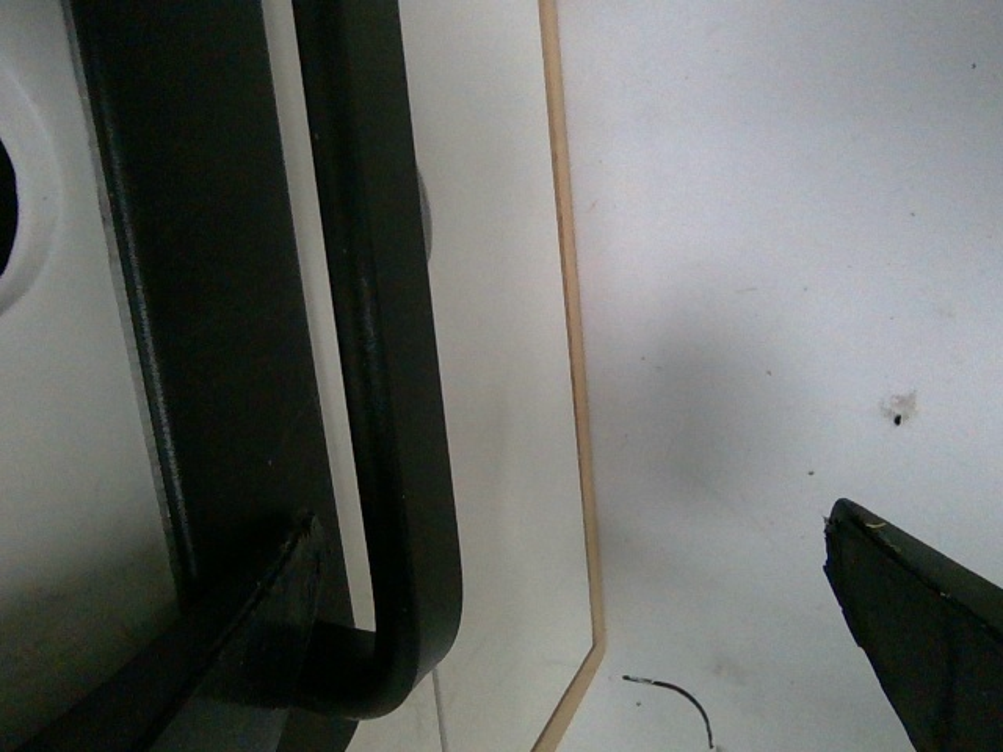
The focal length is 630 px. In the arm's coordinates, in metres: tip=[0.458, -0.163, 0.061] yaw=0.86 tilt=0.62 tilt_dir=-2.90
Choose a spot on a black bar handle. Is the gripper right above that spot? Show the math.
Black bar handle: pixel (384, 314)
Spot straight below the gripper: (723, 387)
Error right in the picture: about -0.014 m
Error up in the picture: about 0.033 m
Picture right, in the arm's axes = (cos(yaw), sin(yaw)) = (cos(0.86), sin(0.86)) = (0.652, 0.758)
Picture up, in the arm's axes = (-sin(yaw), cos(yaw)) = (-0.758, 0.652)
Move = error right * picture right + error up * picture up = -0.014 * (0.652, 0.758) + 0.033 * (-0.758, 0.652) = (-0.034, 0.011) m
Goal = tip + move = (0.458, -0.163) + (-0.034, 0.011) = (0.424, -0.152) m
Length of the move = sqrt((-0.034)^2 + 0.011^2) = 0.036 m
Lined up (within 0.02 m)? 0.036 >= 0.02, so no
